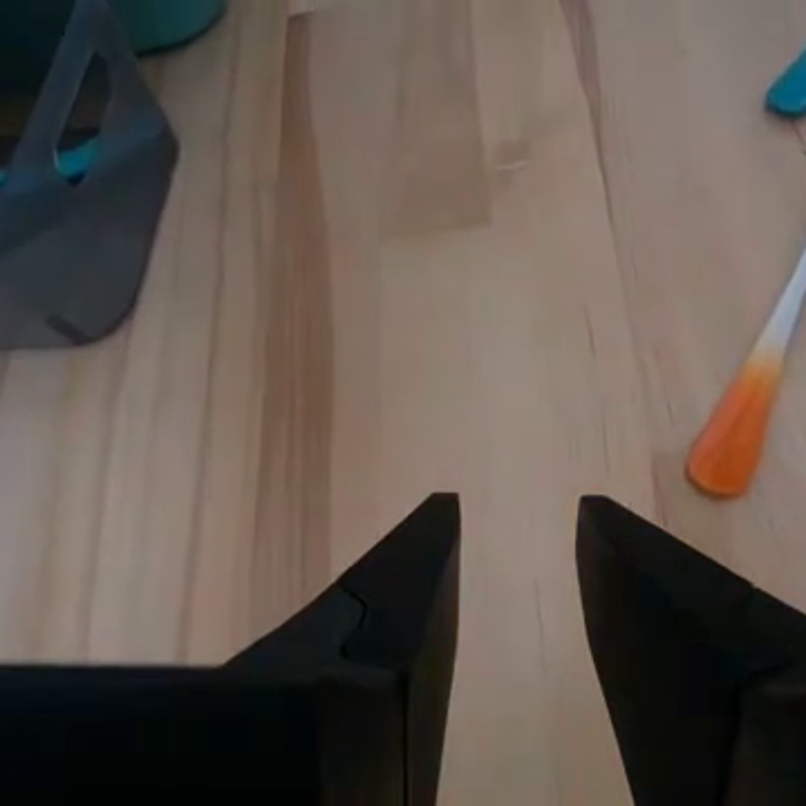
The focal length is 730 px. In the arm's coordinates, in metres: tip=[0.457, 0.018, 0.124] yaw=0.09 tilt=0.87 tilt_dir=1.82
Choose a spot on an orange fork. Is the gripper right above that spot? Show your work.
Orange fork: at (789, 312)
Going straight down, the gripper lands at: (578, 673)
Error right in the image ≈ 0.083 m
Error up in the image ≈ 0.116 m
Image right, in the arm's axes = (cos(yaw), sin(yaw)) = (cos(0.09), sin(0.09)) = (0.996, 0.090)
Image up, in the arm's axes = (-sin(yaw), cos(yaw)) = (-0.090, 0.996)
Move = error right × image right + error up × image up = 0.083 × (0.996, 0.090) + 0.116 × (-0.090, 0.996) = (0.072, 0.123) m
New position = tip + move = (0.457, 0.018) + (0.072, 0.123) = (0.529, 0.141) m
Distance to move = √(0.072² + 0.123²) = 0.143 m
Lined up (within 0.02 m)? 0.143 ≥ 0.02, so no
